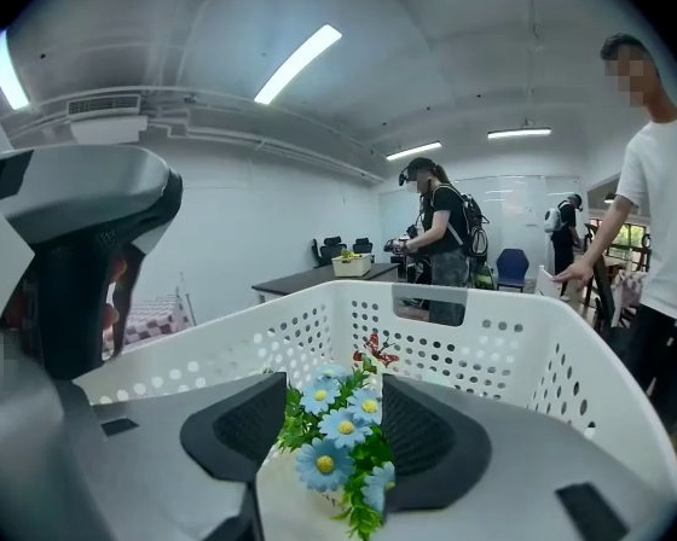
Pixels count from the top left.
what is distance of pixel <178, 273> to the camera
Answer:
I'd estimate 6.9 ft.
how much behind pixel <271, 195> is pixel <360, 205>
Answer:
Approximately 6.0 ft.
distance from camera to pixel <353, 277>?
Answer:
About 4.5 ft.
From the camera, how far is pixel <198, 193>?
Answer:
Its depth is about 7.4 ft.
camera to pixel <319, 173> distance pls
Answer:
Looks like 12.8 ft.
